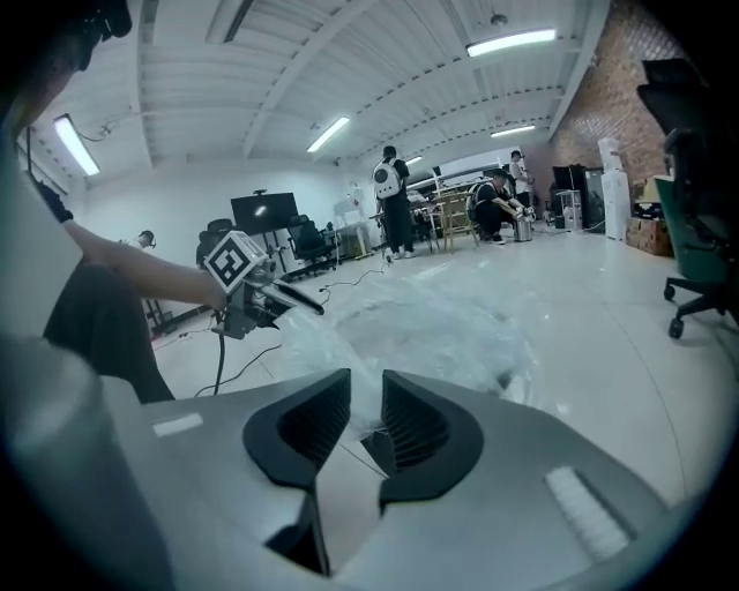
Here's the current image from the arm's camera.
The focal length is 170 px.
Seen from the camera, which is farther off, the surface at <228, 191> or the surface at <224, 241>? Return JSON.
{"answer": "surface at <228, 191>"}

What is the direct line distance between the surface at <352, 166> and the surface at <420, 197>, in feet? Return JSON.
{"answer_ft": 11.8}

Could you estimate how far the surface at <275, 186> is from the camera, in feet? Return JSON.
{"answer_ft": 10.5}

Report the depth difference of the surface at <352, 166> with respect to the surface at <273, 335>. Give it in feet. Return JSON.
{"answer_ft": 11.9}

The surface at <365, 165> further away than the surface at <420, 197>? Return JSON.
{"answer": true}

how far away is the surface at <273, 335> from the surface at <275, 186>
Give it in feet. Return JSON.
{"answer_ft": 12.1}

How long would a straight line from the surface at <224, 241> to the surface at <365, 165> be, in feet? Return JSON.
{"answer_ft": 19.4}

